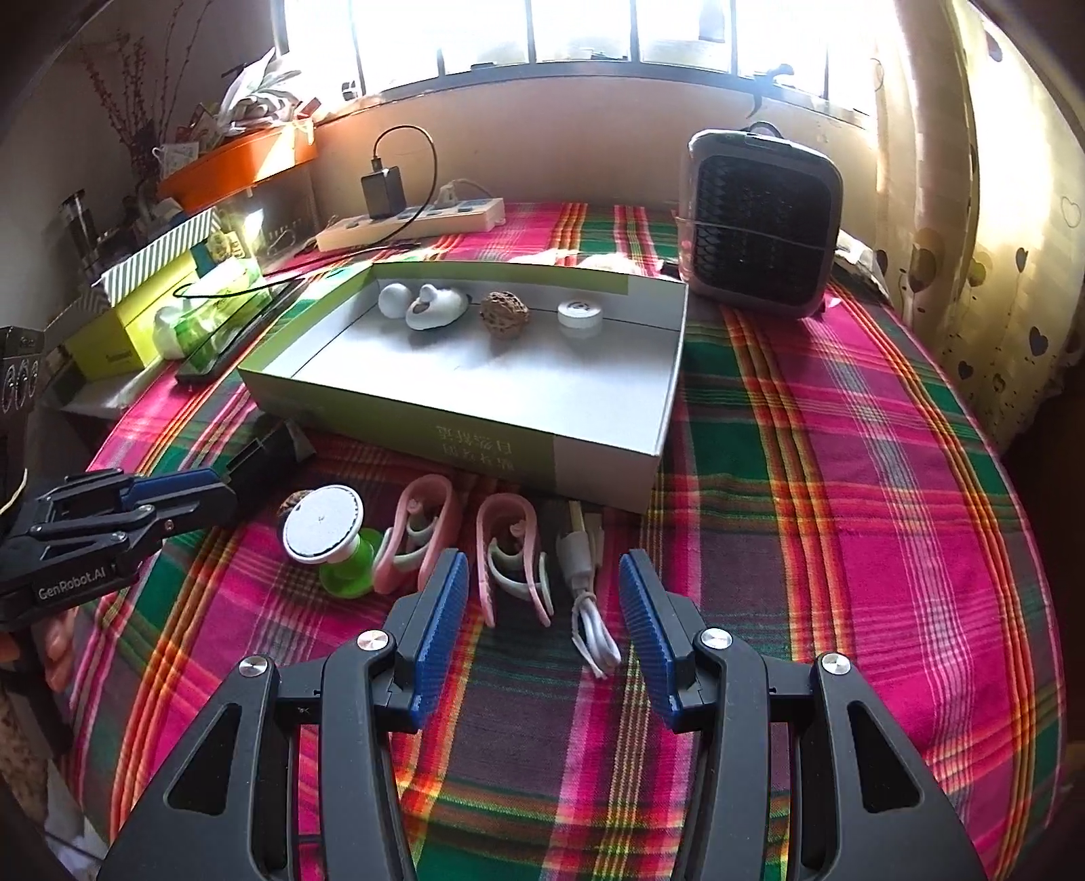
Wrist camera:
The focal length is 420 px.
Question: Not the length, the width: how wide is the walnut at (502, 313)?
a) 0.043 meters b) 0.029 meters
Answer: b

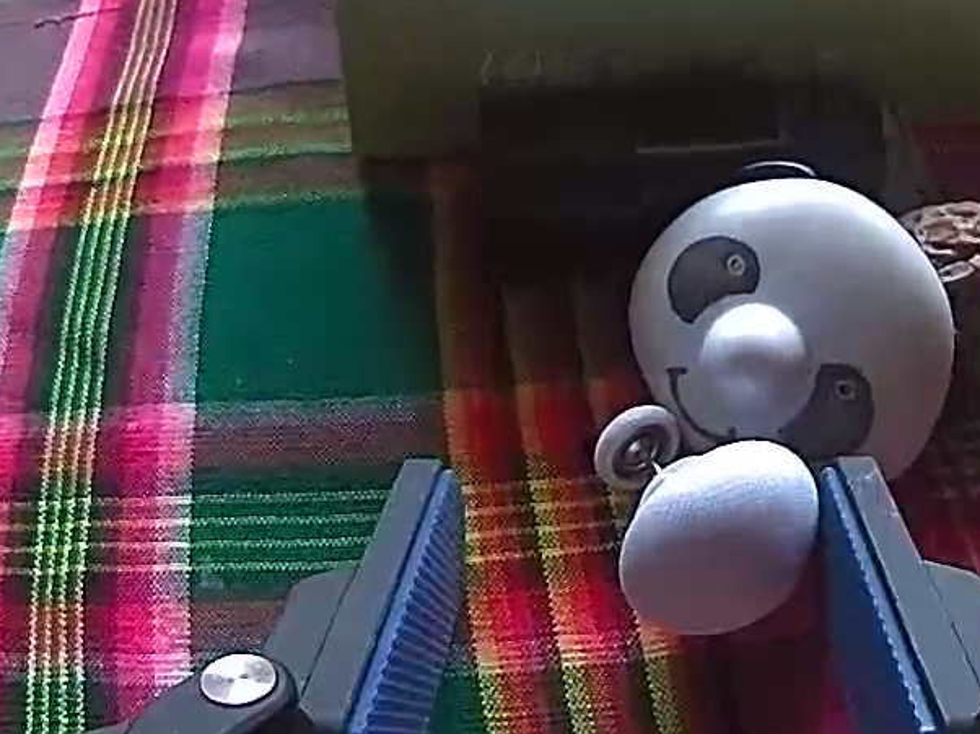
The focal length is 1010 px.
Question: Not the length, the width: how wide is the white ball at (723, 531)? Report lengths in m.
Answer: 0.022 meters

